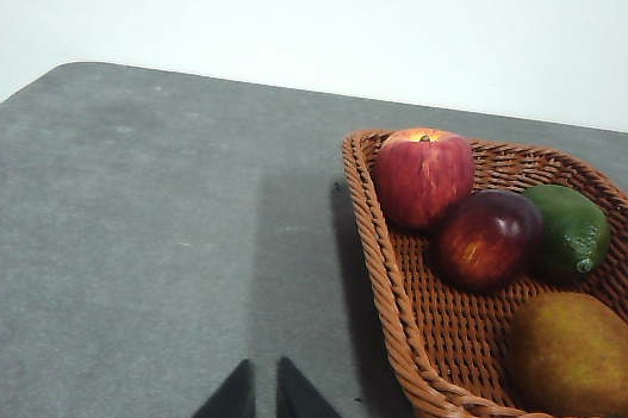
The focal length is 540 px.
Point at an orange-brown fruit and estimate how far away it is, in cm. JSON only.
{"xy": [572, 355], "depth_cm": 25.0}
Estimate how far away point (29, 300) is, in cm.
30.2
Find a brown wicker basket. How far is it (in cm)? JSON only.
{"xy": [414, 341], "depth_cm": 22.4}
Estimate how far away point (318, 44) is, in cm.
68.0
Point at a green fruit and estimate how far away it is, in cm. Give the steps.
Location: (570, 229)
Edges: (563, 186), (576, 282)
Apparent size = sqrt((576 - 563)^2 + (282 - 186)^2) = 97 px
True size: about 6.7 cm
Depth = focal length * true size / apparent size = 540 * 6.7 / 97 = 37.3 cm
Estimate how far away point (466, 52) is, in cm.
68.1
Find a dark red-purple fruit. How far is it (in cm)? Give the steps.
Location: (489, 236)
Edges: (457, 285), (517, 194)
Apparent size = sqrt((517 - 457)^2 + (285 - 194)^2) = 109 px
True size: about 6.5 cm
Depth = focal length * true size / apparent size = 540 * 6.5 / 109 = 32.2 cm
